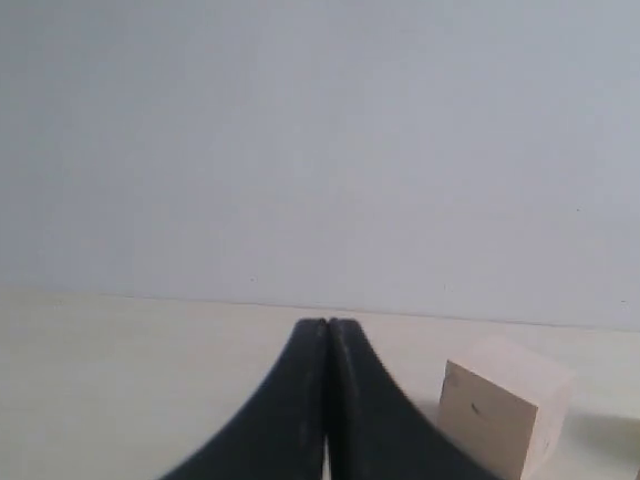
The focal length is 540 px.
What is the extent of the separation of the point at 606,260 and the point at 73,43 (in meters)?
0.691

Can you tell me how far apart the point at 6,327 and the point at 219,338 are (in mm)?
228

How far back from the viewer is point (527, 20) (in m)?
0.600

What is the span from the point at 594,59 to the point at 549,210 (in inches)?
7.23

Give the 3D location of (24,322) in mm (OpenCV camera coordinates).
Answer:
(-326, 91, 618)

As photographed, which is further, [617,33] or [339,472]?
[617,33]

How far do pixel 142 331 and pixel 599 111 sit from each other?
58.7cm

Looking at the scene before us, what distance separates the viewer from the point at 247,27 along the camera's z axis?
593 mm

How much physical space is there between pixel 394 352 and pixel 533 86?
34.6cm

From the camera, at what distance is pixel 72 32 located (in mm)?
591

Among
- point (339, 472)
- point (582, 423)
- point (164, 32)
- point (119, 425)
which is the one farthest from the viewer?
point (164, 32)

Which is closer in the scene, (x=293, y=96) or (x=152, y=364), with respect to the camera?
(x=152, y=364)

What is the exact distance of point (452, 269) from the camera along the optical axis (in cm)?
70.4

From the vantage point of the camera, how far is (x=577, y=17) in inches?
23.65

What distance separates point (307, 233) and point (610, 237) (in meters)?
0.386

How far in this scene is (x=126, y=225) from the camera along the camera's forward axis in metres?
0.669

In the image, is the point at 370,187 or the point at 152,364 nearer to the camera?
the point at 152,364

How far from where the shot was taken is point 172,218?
66.8 cm

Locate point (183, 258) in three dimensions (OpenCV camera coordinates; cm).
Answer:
(-17.1, 2.3, 68.6)

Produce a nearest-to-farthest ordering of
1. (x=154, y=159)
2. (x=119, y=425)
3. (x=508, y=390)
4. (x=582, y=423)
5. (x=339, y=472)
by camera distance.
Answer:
(x=339, y=472)
(x=508, y=390)
(x=119, y=425)
(x=582, y=423)
(x=154, y=159)

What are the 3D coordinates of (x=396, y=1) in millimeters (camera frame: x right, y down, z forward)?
(84, -262, 589)

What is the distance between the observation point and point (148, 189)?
2.149 feet

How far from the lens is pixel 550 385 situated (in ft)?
1.459
